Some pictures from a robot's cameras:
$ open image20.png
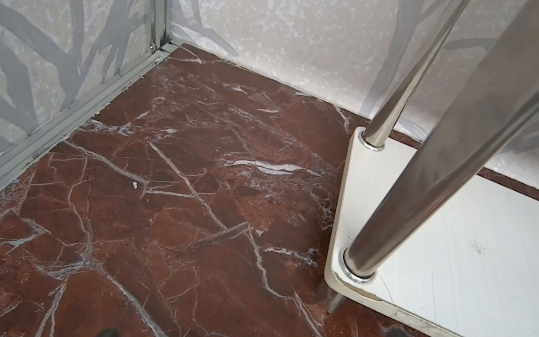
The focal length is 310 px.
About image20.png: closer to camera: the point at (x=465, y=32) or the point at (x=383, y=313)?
The point at (x=383, y=313).

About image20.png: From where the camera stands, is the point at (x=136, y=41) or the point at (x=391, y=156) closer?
The point at (x=391, y=156).

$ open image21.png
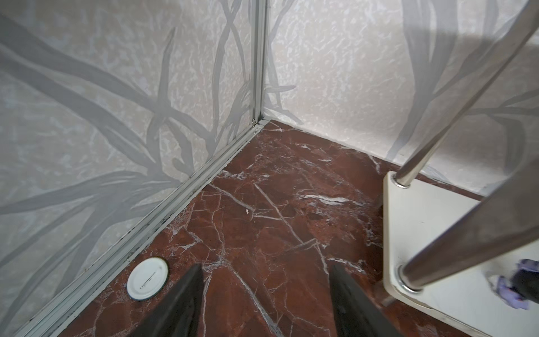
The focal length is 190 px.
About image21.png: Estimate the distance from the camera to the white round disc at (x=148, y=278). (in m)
0.246 metres.

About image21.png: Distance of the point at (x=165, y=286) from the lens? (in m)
0.246 metres.

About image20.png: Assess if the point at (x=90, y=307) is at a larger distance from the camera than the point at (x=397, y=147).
No.

